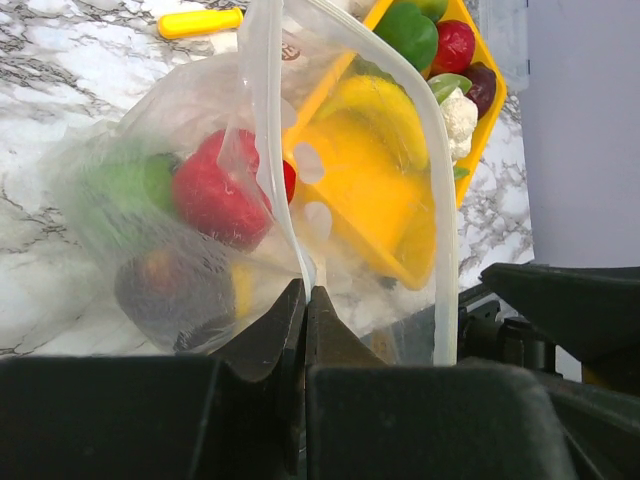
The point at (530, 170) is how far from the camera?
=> It's 78.4 centimeters away.
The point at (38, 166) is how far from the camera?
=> It's 28.9 centimeters away.
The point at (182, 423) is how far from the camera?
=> It's 3.1 centimeters away.
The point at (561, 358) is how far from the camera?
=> It's 49.2 centimeters away.
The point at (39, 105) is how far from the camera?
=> It's 28.9 centimeters away.
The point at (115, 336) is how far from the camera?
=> It's 32.0 centimeters away.
